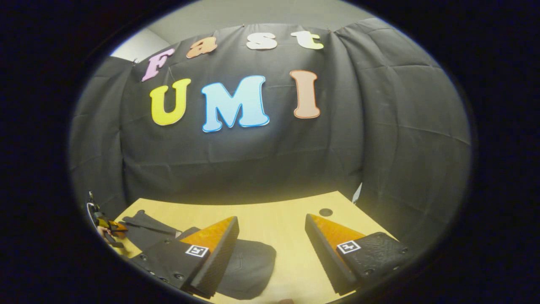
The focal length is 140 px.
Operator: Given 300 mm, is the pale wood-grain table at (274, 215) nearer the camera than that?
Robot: No
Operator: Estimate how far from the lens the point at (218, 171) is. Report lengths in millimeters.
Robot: Maybe 627 mm.
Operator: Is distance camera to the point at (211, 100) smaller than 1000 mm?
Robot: Yes
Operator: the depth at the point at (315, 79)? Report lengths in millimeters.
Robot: Roughly 604 mm from the viewpoint.
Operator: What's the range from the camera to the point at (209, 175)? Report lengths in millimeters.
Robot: That's 624 mm.
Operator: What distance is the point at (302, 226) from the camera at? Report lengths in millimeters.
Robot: That's 393 mm.
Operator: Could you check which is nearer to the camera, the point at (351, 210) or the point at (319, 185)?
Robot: The point at (351, 210) sits closer.
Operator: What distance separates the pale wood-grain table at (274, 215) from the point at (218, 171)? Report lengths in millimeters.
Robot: Somewhere around 358 mm.
